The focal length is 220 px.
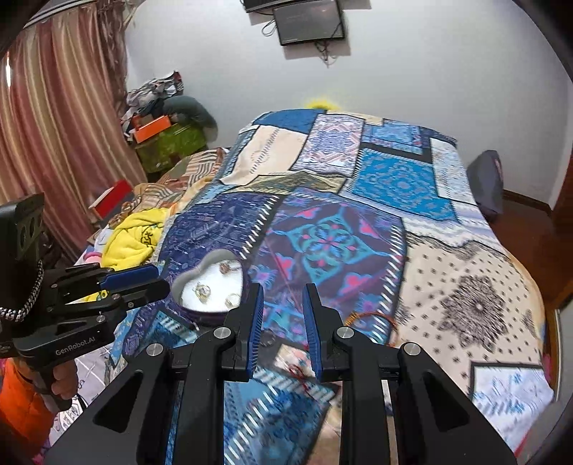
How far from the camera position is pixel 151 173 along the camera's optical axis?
1.613m

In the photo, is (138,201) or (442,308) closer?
(442,308)

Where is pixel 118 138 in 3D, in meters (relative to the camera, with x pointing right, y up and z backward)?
(-1.344, 0.816, -1.339)

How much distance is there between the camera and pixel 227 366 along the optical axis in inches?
2.55

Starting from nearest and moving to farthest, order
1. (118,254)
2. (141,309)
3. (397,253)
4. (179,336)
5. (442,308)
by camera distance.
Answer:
1. (442,308)
2. (179,336)
3. (397,253)
4. (141,309)
5. (118,254)

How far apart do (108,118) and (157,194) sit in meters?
1.225

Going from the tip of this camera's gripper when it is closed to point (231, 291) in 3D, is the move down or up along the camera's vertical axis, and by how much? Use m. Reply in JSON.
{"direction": "down", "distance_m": 0.027}

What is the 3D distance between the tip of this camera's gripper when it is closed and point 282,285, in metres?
0.142

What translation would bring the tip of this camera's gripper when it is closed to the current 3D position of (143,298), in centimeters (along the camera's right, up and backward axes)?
(-11.2, -1.4, -2.0)

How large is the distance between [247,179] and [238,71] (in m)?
1.213

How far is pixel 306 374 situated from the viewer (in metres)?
0.186

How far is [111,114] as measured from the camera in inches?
48.43

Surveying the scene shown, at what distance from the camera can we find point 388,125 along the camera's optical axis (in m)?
0.608

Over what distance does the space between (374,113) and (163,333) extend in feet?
4.829

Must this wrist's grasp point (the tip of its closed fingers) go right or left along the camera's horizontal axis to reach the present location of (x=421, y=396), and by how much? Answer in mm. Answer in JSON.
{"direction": "right", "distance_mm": 41}

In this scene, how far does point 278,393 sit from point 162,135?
5.386 ft

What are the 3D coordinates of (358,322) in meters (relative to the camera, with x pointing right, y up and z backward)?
(0.089, -0.097, -0.226)

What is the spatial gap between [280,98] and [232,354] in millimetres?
1558

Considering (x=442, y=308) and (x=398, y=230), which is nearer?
(x=442, y=308)

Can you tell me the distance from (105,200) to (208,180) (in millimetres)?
767

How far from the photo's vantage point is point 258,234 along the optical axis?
0.324m

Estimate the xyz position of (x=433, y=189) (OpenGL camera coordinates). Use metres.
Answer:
(0.385, 0.118, -0.445)

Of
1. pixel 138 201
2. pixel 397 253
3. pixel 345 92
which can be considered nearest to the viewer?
pixel 397 253

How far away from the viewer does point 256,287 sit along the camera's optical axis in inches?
4.49

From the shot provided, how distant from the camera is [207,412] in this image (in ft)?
0.139

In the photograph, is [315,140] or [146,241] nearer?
[146,241]

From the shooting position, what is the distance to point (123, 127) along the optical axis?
137.0 cm
